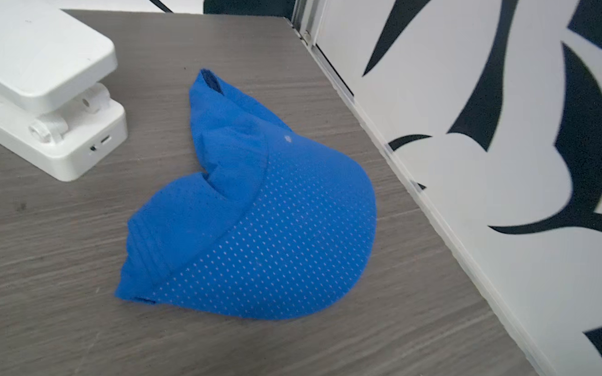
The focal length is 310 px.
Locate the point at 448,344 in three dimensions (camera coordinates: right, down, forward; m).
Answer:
(0.096, 0.099, 0.208)

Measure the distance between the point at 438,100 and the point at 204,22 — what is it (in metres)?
0.286

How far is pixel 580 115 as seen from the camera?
24.4 centimetres

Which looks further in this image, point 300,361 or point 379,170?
point 379,170

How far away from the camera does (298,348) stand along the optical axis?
176 mm

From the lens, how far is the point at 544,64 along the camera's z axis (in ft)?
0.851

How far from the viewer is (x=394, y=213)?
0.885 ft

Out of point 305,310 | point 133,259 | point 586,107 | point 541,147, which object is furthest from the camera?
point 541,147

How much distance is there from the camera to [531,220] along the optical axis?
27.5 cm

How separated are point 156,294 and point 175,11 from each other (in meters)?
0.393

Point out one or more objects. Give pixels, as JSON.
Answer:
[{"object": "royal-blue mesh cap", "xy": [256, 225]}]

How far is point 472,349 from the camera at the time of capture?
0.211 metres

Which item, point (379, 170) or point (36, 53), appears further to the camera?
point (379, 170)

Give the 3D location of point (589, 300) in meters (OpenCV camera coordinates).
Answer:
(0.210, 0.079, 0.247)

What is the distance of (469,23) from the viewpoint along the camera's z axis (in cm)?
30.5

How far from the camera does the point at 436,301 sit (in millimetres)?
227

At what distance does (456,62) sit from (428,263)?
185mm

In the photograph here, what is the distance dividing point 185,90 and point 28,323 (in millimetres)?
220
